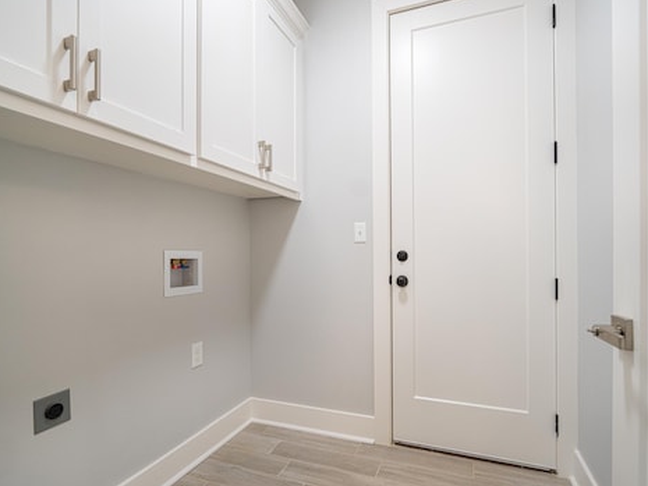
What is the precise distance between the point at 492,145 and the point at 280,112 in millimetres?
1098

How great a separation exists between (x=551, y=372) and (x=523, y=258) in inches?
21.4

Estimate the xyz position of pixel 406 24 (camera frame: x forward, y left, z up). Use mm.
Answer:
(1715, -448, 1170)

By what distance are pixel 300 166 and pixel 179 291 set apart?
3.07 feet

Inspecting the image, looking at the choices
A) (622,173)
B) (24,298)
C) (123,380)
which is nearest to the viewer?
(622,173)

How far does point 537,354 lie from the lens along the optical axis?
145cm

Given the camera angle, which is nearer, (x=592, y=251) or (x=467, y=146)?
(x=592, y=251)

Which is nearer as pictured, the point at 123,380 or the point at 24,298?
the point at 24,298

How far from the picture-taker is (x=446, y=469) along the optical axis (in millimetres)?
1461

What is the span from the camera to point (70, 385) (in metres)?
1.14

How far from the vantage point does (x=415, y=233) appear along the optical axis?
5.52 ft

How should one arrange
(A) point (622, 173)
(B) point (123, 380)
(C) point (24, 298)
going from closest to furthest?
(A) point (622, 173) < (C) point (24, 298) < (B) point (123, 380)

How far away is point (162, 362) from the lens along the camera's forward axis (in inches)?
58.0

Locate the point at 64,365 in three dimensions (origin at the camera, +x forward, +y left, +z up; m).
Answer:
(1.13, 0.87, -0.41)

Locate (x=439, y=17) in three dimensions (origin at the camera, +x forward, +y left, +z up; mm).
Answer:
(1646, -605, 1166)

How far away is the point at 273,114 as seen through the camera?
5.53ft

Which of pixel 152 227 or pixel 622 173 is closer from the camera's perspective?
pixel 622 173

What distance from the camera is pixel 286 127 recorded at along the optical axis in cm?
178

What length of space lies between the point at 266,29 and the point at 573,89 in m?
1.47

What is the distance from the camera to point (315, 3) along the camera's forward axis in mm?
1933

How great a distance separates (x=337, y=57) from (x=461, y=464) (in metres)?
2.25

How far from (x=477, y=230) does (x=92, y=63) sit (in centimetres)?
158

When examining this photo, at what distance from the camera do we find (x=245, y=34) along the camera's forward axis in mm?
1490
